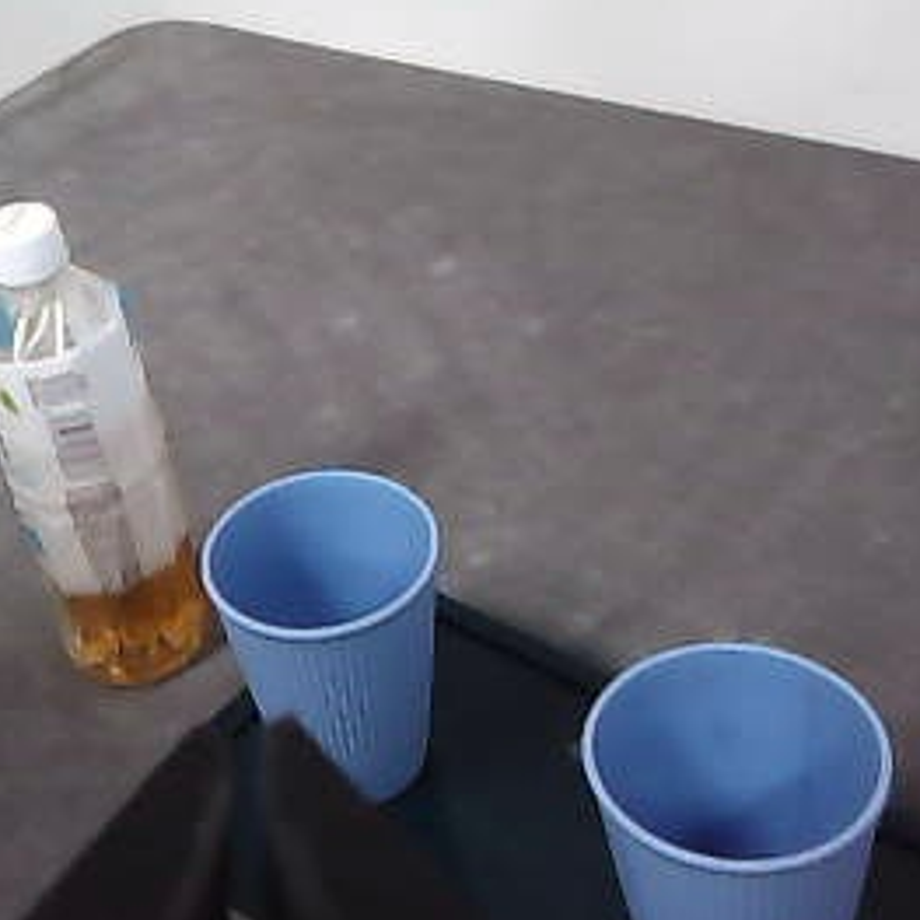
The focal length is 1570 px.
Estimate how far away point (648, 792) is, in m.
0.50
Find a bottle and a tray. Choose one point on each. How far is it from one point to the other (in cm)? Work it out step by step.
Bottle: pixel (50, 351), depth ≈ 57.7 cm
Tray: pixel (501, 813), depth ≈ 57.5 cm
Difference across the image ≈ 23.6 cm
Depth difference = 57.7 - 57.5 = 0.2 cm
Total distance = √(difference across the image² + depth difference²) = √(23.6² + 0.2²) = 23.6 cm
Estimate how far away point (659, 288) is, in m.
0.82
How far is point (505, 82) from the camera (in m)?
1.03
